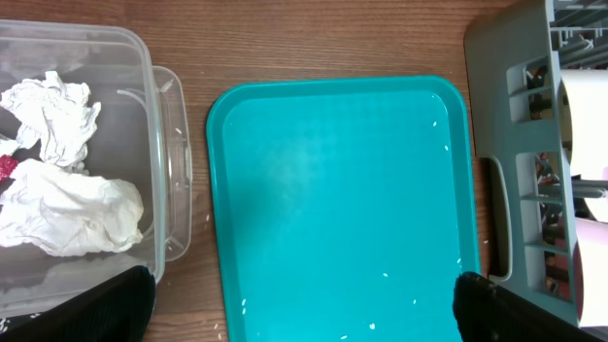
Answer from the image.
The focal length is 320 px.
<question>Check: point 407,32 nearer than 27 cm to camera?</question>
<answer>Nope.</answer>
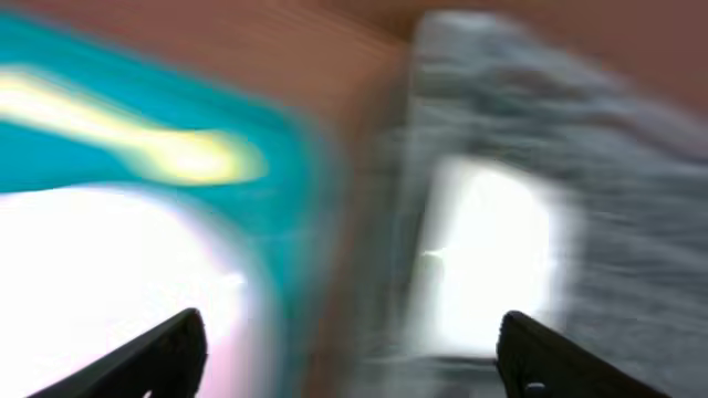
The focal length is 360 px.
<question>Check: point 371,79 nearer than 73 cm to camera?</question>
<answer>Yep.</answer>
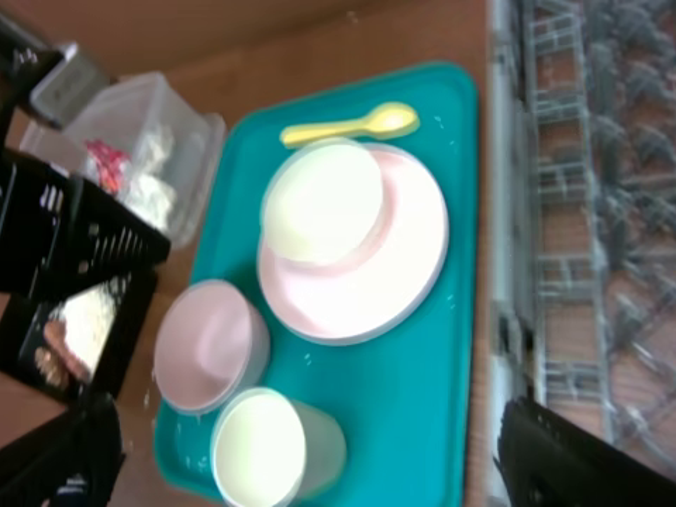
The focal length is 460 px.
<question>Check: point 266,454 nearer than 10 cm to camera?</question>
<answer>Nope.</answer>
